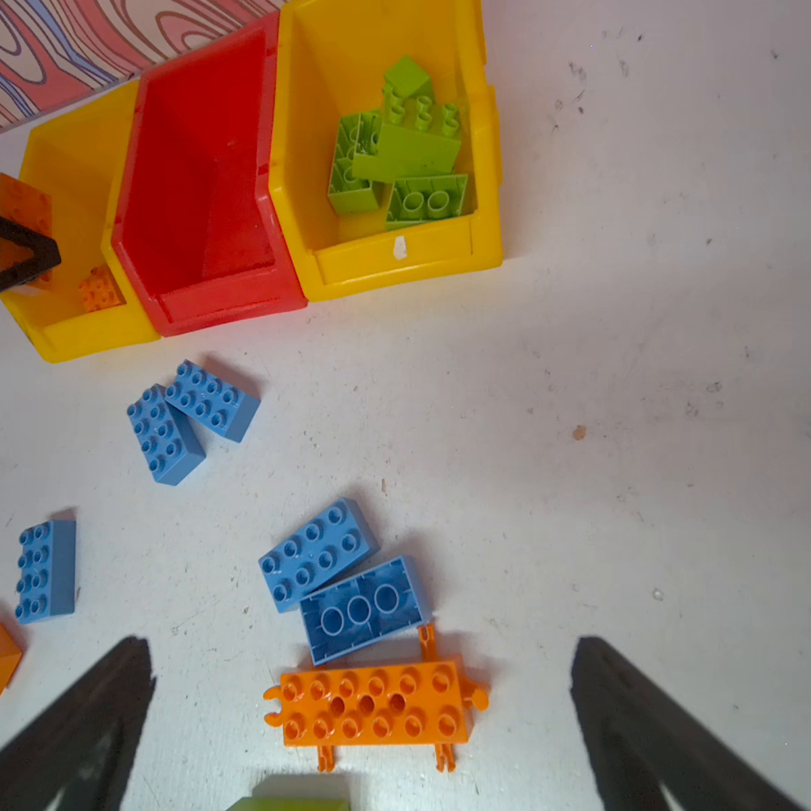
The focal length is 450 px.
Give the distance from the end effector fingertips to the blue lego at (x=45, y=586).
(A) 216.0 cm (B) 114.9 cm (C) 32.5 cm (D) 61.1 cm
C

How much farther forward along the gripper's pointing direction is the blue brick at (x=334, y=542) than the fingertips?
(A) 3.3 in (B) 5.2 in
B

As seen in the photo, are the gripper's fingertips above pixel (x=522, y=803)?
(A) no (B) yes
B

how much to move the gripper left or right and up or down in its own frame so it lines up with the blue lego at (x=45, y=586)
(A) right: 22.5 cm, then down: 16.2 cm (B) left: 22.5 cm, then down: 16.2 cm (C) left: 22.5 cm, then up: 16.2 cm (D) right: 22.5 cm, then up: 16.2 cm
B

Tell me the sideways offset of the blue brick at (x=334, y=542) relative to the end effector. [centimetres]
left: 1.8 cm

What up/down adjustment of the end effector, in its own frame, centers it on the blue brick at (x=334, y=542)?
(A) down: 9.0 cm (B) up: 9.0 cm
A

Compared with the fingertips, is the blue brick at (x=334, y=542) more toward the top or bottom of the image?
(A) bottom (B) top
B

